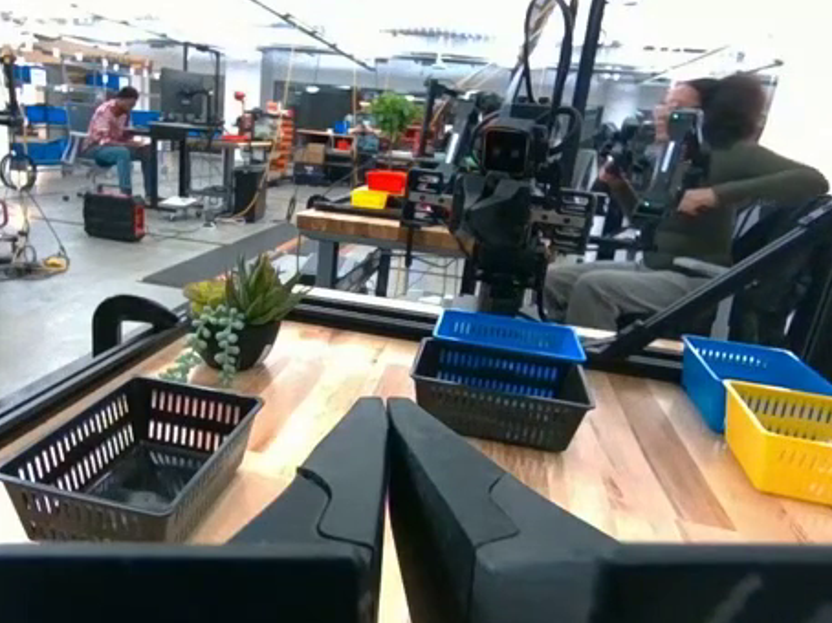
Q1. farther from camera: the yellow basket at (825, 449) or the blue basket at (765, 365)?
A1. blue basket

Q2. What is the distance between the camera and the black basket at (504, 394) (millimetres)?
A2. 492

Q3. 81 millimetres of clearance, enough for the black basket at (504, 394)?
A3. No

